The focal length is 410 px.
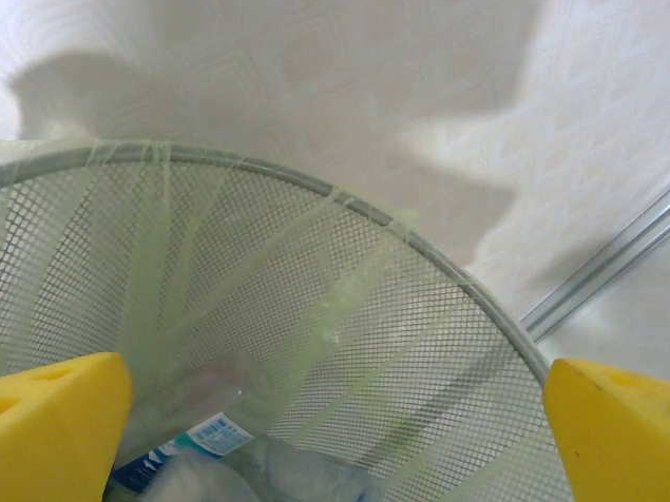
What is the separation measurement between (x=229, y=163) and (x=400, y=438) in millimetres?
195

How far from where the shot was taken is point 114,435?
0.298ft

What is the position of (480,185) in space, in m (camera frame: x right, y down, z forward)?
(0.122, -0.055, 0.345)

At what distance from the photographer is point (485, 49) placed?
0.246m

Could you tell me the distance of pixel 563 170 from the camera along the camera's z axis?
37.2 centimetres

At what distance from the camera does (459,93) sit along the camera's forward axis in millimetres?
265

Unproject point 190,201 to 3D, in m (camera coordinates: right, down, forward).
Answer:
(-0.073, -0.025, 0.209)

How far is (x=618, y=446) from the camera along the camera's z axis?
72 mm

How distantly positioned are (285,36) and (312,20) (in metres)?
0.015

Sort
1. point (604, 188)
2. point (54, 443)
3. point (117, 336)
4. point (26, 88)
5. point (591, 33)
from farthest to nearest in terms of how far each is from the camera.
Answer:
point (604, 188) > point (591, 33) > point (117, 336) > point (26, 88) > point (54, 443)

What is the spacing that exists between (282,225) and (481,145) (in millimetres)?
170

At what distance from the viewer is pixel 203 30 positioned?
0.188m

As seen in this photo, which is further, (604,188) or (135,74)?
(604,188)

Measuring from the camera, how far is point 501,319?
0.726ft

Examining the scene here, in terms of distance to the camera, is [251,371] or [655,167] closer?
[251,371]

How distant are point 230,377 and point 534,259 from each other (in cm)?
37.1

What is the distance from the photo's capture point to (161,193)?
196 millimetres

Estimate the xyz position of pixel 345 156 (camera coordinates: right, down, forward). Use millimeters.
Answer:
(7, -62, 272)

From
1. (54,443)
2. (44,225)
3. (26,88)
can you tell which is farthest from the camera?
(26,88)

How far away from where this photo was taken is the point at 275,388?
0.315m

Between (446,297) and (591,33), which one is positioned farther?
(591,33)

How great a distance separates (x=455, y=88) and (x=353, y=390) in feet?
0.689

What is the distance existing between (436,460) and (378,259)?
0.396ft
